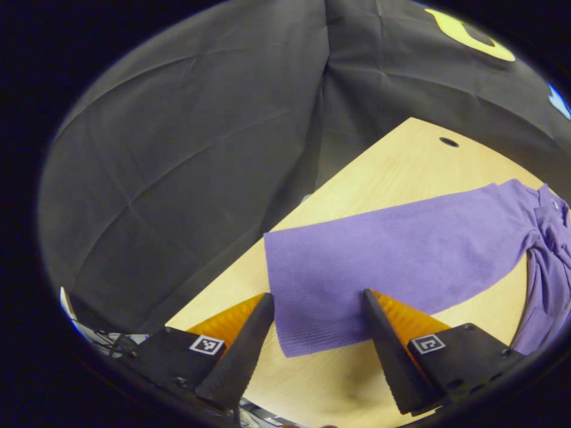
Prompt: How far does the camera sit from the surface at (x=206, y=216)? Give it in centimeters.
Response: 63.5 centimeters

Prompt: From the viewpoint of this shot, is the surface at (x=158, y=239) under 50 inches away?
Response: Yes

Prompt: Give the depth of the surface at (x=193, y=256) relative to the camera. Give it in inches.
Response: 25.5 inches

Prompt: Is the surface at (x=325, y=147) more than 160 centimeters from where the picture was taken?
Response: No

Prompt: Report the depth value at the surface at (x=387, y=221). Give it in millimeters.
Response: 187 millimeters

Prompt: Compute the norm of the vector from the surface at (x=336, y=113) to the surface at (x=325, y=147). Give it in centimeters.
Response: 23.0 centimeters

